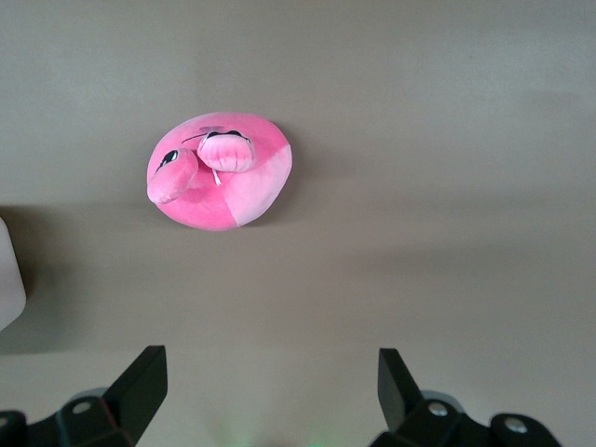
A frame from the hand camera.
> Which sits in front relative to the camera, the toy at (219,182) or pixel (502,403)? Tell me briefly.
The toy at (219,182) is closest.
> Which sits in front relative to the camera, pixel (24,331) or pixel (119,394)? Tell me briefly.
Pixel (119,394) is closest.
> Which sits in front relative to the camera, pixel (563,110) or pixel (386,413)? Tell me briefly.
Pixel (386,413) is closest.
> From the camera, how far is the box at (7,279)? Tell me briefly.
I'd estimate 52.5 cm.
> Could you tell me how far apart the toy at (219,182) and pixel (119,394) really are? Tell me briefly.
Close to 28.5 cm.
